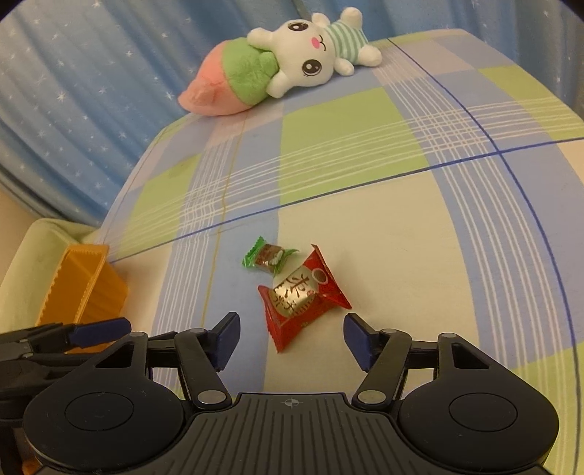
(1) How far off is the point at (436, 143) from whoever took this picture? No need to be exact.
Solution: 22 cm
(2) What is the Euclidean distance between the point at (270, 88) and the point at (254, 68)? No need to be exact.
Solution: 4 cm
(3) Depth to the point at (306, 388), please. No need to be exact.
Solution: 17 cm
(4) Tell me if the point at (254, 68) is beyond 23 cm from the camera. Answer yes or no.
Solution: yes
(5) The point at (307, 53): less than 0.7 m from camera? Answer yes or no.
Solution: yes
